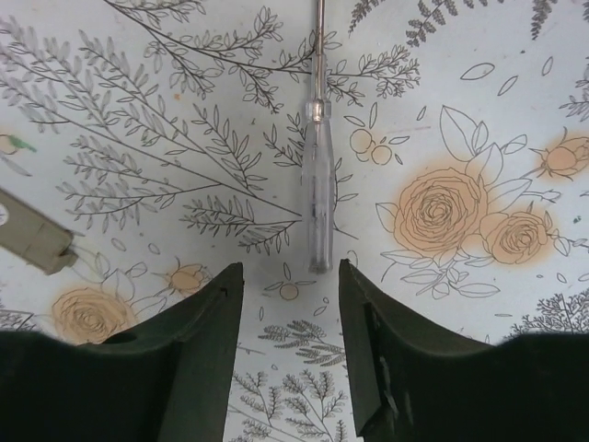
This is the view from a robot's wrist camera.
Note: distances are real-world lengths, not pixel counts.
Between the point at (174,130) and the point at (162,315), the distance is 7.9 cm.
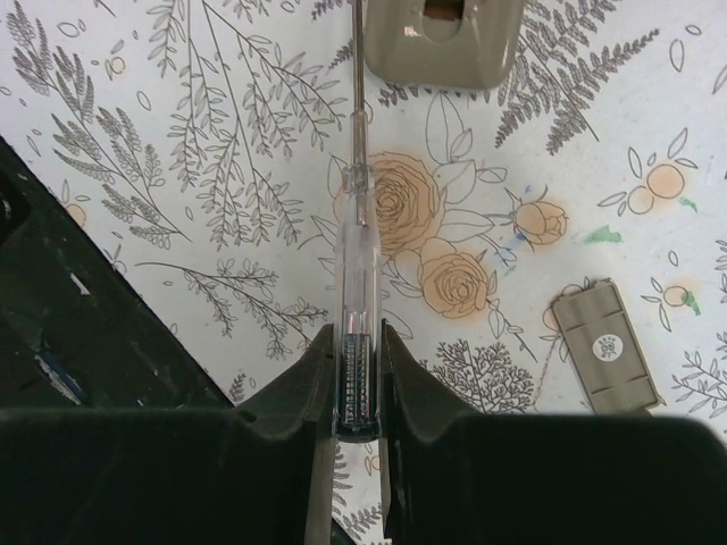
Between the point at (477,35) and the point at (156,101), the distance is 12.4 cm.
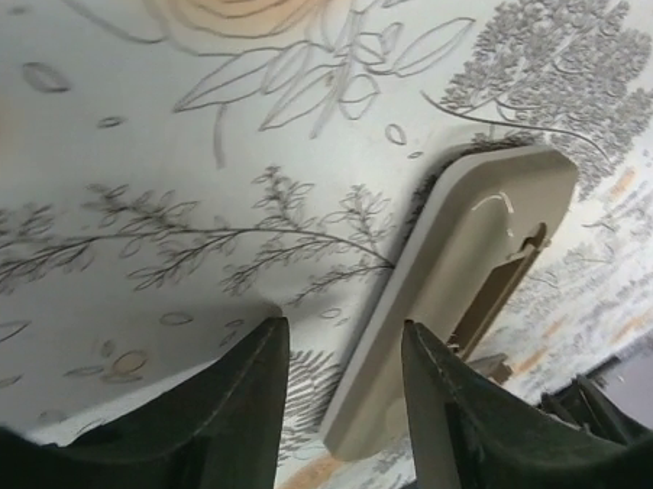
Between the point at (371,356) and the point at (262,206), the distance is 7.8 cm.
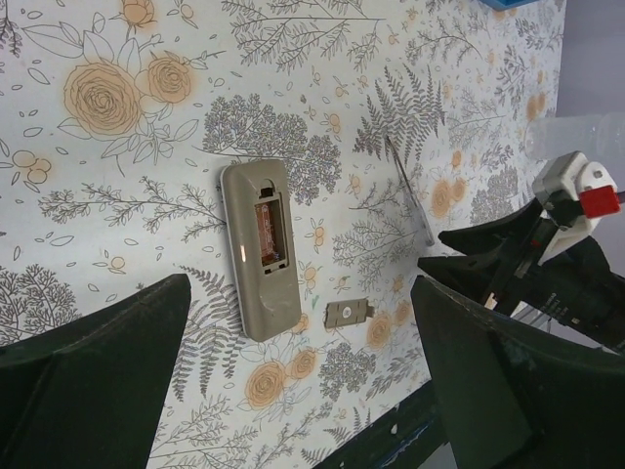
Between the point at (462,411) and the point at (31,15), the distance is 24.9 cm.
